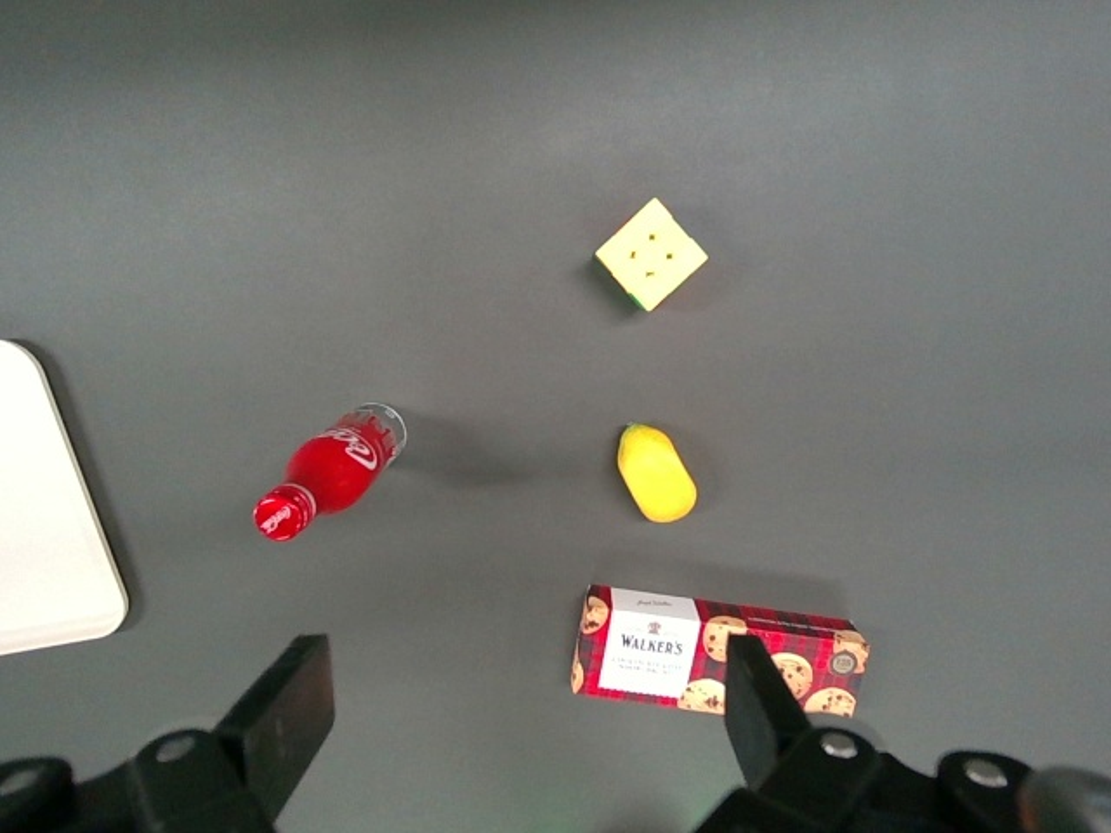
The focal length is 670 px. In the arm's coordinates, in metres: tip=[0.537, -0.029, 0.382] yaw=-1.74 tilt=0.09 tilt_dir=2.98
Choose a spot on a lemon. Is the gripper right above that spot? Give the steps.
Lemon: pixel (662, 486)
Where the gripper would land: (553, 379)
Gap right in the picture: about 0.082 m
Gap up in the picture: about -0.077 m
Picture right, in the arm's axes = (cos(yaw), sin(yaw)) = (cos(-1.74), sin(-1.74)) = (-0.168, -0.986)
Picture up, in the arm's axes = (-sin(yaw), cos(yaw)) = (0.986, -0.168)
Move = gap right * picture right + gap up * picture up = 0.082 * (-0.168, -0.986) + (-0.077) * (0.986, -0.168) = (-0.090, -0.068) m
Target = tip + move = (0.537, -0.029) + (-0.090, -0.068) = (0.447, -0.097) m
Distance to move = sqrt((-0.090)^2 + (-0.068)^2) = 0.113 m
Lined up (within 0.02 m)? 0.113 >= 0.02, so no
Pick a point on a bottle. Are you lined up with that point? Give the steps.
Bottle: pixel (334, 469)
Where the gripper would land: (553, 379)
Gap right in the picture: about -0.138 m
Gap up in the picture: about -0.036 m
Picture right, in the arm's axes = (cos(yaw), sin(yaw)) = (cos(-1.74), sin(-1.74)) = (-0.168, -0.986)
Picture up, in the arm's axes = (-sin(yaw), cos(yaw)) = (0.986, -0.168)
Move = gap right * picture right + gap up * picture up = -0.138 * (-0.168, -0.986) + (-0.036) * (0.986, -0.168) = (-0.012, 0.142) m
Target = tip + move = (0.537, -0.029) + (-0.012, 0.142) = (0.525, 0.113) m
Distance to move = sqrt((-0.012)^2 + 0.142^2) = 0.143 m
Lined up (within 0.02 m)? 0.143 >= 0.02, so no
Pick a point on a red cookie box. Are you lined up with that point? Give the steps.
Red cookie box: pixel (650, 646)
Where the gripper would land: (553, 379)
Gap right in the picture: about 0.076 m
Gap up in the picture: about -0.217 m
Picture right, in the arm's axes = (cos(yaw), sin(yaw)) = (cos(-1.74), sin(-1.74)) = (-0.168, -0.986)
Picture up, in the arm's axes = (-sin(yaw), cos(yaw)) = (0.986, -0.168)
Move = gap right * picture right + gap up * picture up = 0.076 * (-0.168, -0.986) + (-0.217) * (0.986, -0.168) = (-0.227, -0.038) m
Target = tip + move = (0.537, -0.029) + (-0.227, -0.038) = (0.310, -0.067) m
Distance to move = sqrt((-0.227)^2 + (-0.038)^2) = 0.230 m
Lined up (within 0.02 m)? 0.230 >= 0.02, so no
